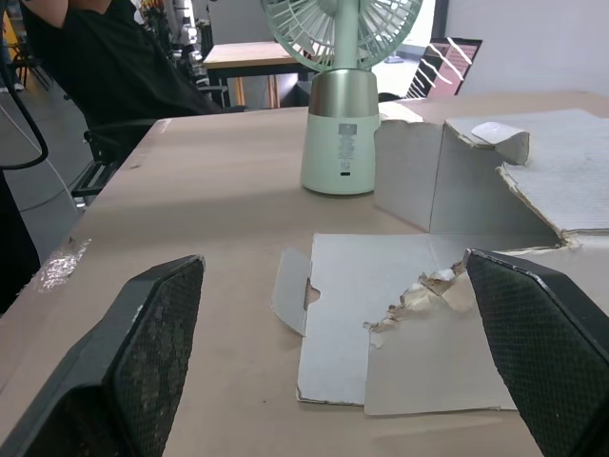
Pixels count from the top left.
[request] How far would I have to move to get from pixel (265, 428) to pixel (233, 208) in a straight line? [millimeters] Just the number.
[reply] 203
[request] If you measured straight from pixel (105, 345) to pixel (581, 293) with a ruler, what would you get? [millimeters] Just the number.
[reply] 84
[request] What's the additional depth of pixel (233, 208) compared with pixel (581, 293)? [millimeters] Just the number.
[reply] 253
